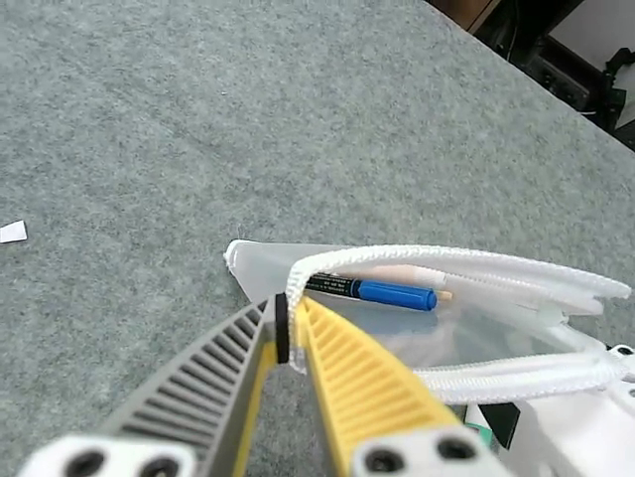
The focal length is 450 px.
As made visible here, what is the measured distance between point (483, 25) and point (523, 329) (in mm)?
1271

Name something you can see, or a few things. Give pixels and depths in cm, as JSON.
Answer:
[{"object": "blue-and-black pen", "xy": [381, 291], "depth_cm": 16.9}, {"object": "pale slim stick", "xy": [397, 273], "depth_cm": 16.8}]

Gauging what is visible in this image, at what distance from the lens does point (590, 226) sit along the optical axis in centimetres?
42.3

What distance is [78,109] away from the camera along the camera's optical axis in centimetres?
31.6

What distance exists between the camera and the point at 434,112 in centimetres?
41.1

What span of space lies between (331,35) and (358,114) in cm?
8.1

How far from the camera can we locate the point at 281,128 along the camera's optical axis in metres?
0.359

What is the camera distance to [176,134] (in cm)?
33.1

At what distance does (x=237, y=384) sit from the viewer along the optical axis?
96mm

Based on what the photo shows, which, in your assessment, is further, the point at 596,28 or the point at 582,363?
the point at 596,28

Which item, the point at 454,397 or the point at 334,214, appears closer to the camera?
the point at 454,397

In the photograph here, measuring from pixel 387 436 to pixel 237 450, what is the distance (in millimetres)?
34

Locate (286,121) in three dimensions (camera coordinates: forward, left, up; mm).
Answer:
(362, 17, 91)

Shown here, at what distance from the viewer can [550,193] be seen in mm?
421

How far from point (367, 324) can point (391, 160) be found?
8.97 inches

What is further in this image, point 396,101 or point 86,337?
point 396,101

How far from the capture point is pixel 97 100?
322 mm

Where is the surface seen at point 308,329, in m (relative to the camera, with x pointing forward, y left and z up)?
(0.123, 0.000, -0.026)
